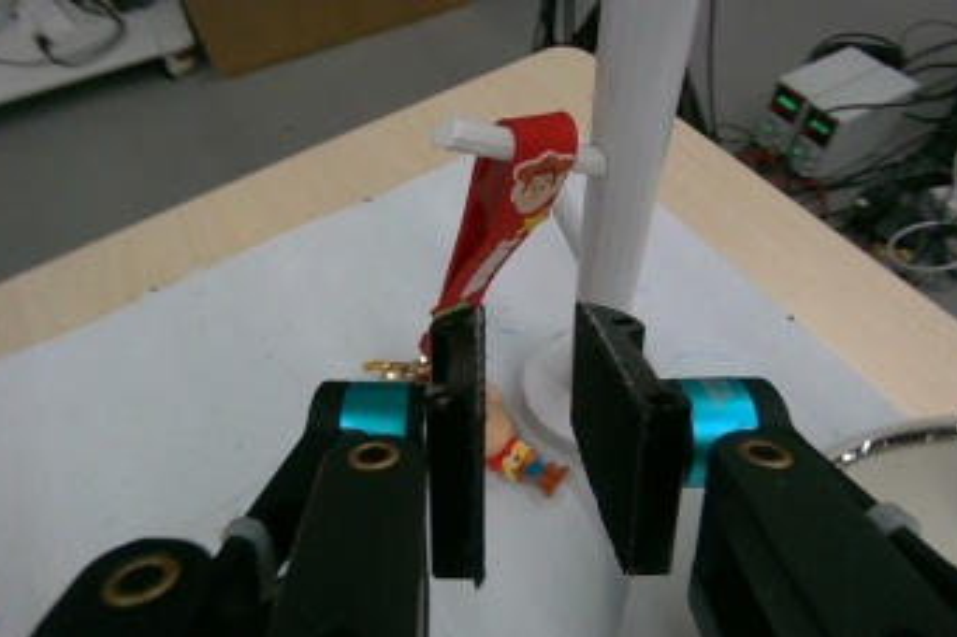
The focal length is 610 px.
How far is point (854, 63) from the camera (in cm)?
119.1
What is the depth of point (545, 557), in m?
0.23
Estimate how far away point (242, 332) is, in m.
0.31
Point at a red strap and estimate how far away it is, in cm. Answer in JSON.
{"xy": [514, 186], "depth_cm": 14.0}
